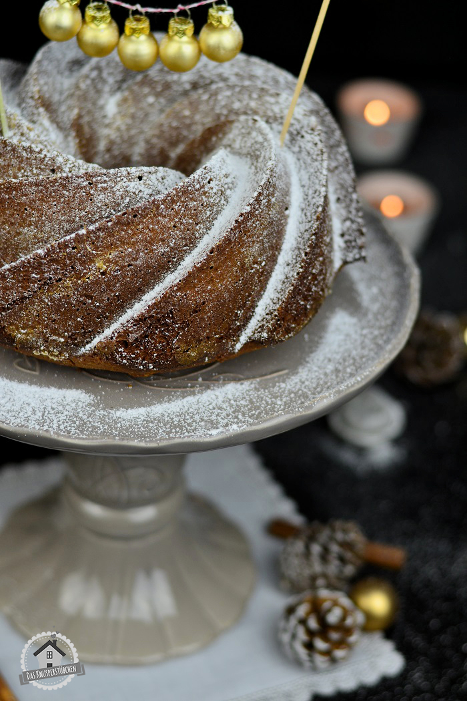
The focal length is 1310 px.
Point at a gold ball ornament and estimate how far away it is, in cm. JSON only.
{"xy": [221, 34], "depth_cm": 60.0}
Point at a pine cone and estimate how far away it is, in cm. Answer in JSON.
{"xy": [320, 628], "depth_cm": 68.2}
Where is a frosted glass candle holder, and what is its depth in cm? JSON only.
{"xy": [378, 119], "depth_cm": 98.3}
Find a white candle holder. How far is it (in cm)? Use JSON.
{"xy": [401, 205], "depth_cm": 91.1}
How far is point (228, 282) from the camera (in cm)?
59.3
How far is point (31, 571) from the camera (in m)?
0.737
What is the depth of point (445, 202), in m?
1.010
